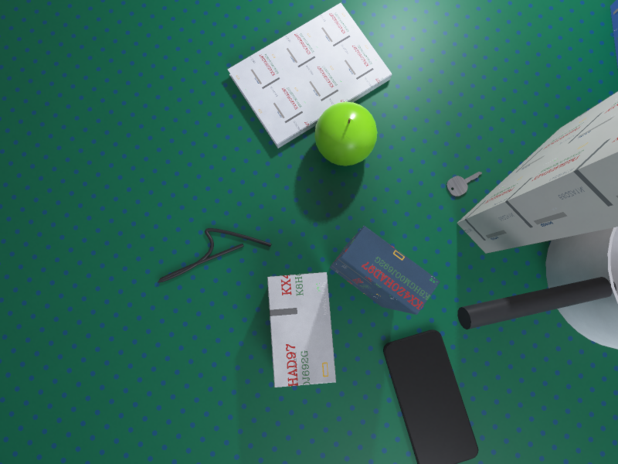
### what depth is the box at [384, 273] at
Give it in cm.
I'd estimate 36.5 cm.

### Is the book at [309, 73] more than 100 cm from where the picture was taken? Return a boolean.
false

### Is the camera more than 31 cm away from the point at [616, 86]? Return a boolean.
true

